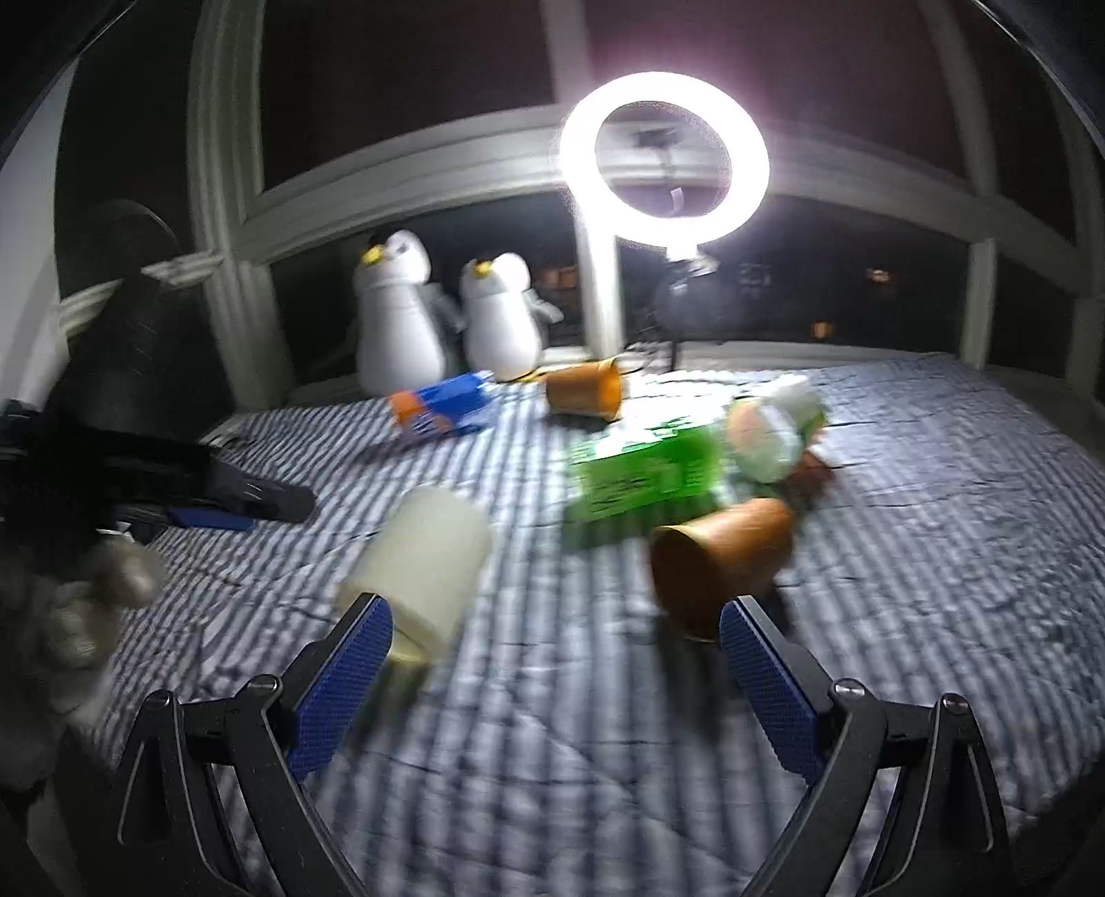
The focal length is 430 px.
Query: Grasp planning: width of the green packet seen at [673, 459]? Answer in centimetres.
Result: Approx. 6.1 centimetres
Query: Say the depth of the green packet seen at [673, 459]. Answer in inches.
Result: Approx. 13.0 inches
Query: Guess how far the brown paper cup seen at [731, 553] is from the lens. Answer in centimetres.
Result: Approx. 21.1 centimetres
